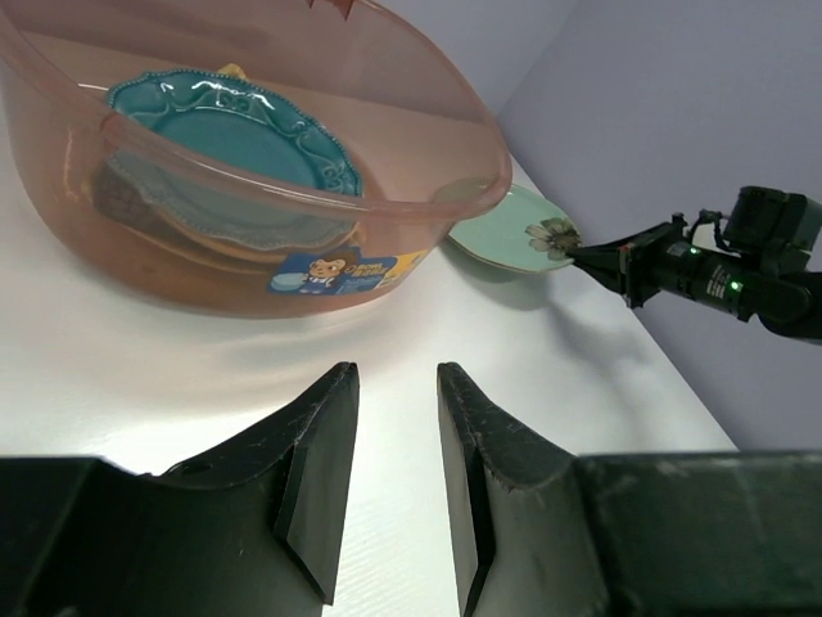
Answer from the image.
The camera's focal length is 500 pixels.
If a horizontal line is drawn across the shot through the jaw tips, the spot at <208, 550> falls below it.
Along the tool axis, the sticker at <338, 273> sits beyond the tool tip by 7.4 in.
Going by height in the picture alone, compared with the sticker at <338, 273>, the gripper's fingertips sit lower.
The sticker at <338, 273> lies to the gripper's left.
